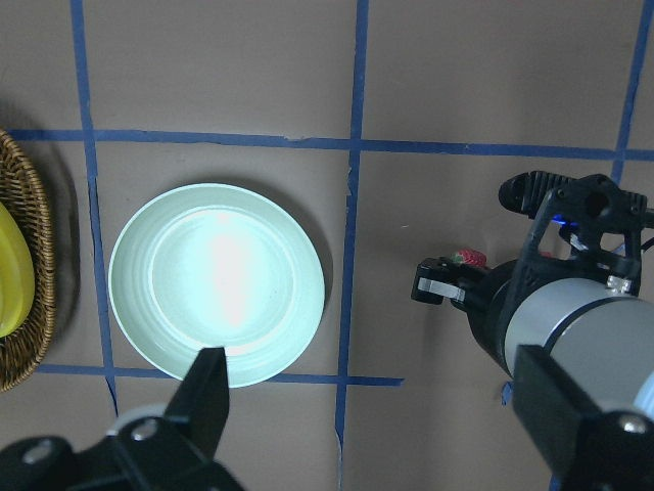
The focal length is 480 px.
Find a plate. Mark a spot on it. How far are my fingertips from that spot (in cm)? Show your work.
Where the fingertips would meet: pixel (369, 359), depth: about 15.9 cm
Plate: pixel (215, 268), depth: about 45.2 cm
Forward = object depth - fingertip depth = 45.2 - 15.9 = 29.3 cm
Right of the fingertips: about -12.5 cm
Down from the fingertips: about -1.5 cm
Straight-line distance = sqrt(forward^2 + right^2 + down^2) = sqrt(29.3^2 + (-12.5)^2 + (-1.5)^2) = 31.9 cm
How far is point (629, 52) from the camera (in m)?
0.405
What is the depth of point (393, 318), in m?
0.472
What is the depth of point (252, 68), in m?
0.410
